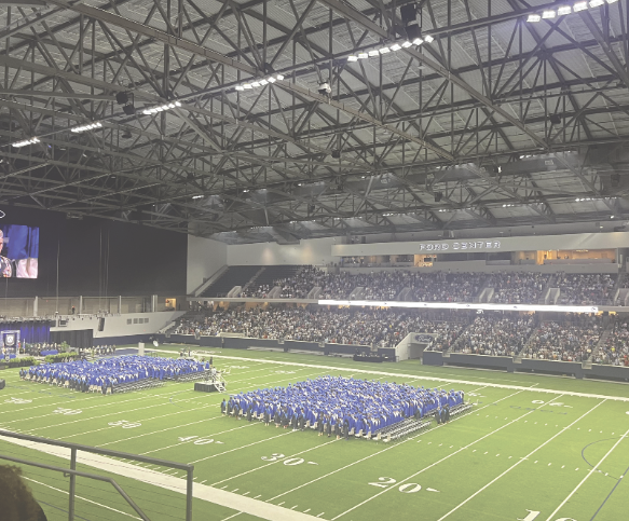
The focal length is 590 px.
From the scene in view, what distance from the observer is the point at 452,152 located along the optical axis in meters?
26.8

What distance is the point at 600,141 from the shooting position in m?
25.4

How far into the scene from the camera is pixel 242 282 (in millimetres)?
62186

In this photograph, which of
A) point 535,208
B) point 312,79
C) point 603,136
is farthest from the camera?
point 535,208

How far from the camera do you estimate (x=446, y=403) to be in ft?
80.2

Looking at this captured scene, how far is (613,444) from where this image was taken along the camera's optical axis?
20153mm

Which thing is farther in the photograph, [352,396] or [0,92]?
[352,396]

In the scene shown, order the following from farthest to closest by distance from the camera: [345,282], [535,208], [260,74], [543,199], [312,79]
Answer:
1. [345,282]
2. [535,208]
3. [543,199]
4. [312,79]
5. [260,74]

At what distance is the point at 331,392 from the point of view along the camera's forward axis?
26.0 meters

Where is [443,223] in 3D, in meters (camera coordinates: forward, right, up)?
(50.45, 11.04, 3.13)

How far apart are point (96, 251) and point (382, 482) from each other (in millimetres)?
42623

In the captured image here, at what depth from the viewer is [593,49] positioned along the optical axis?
20.2m

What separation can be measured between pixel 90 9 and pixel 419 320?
40314 mm

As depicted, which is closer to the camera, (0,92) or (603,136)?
(0,92)

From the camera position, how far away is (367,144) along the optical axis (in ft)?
103

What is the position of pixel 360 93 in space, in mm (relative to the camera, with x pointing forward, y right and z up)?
(24526, 1929, 6957)

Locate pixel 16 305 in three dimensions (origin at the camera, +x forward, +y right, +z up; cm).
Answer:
(4733, -2401, -365)

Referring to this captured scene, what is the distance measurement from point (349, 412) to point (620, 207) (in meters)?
31.0

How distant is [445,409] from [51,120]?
1020 inches

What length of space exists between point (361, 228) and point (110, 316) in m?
24.5

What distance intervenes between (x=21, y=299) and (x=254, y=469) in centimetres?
3788

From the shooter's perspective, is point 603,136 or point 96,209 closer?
point 603,136

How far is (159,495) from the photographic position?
14.6m
